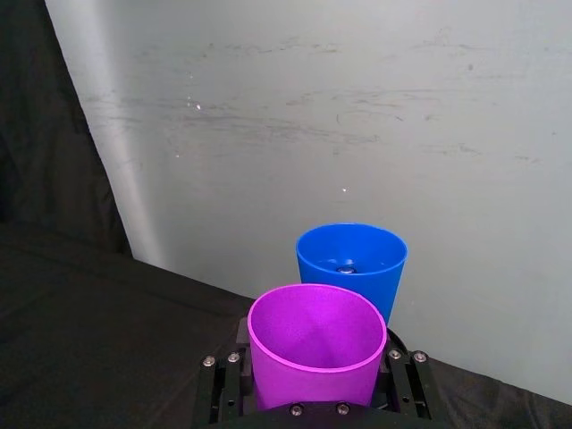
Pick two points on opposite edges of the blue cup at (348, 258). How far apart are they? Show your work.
Physical size ≈ 6.5 cm
Opposite edges: (302, 236), (399, 282)
Size in the image = √((399 − 302)² + (282 − 236)²) = 107 px
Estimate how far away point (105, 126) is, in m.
0.894
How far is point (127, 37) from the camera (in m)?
0.744
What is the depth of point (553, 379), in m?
0.591
